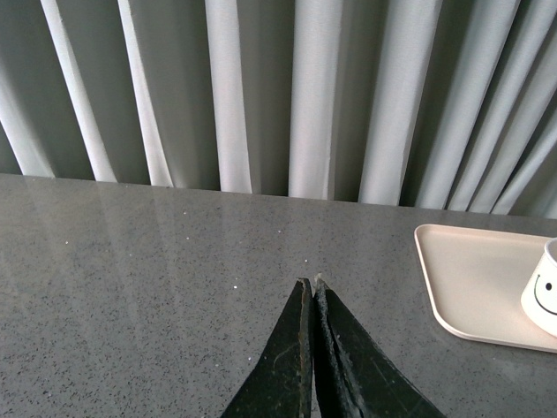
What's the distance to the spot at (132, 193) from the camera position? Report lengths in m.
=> 0.665
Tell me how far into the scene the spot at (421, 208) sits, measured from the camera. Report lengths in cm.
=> 64.8
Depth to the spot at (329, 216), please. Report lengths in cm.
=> 60.5
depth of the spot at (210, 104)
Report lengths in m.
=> 0.629
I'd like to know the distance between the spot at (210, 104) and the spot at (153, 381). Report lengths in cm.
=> 45.9
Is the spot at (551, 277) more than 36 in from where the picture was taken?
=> no
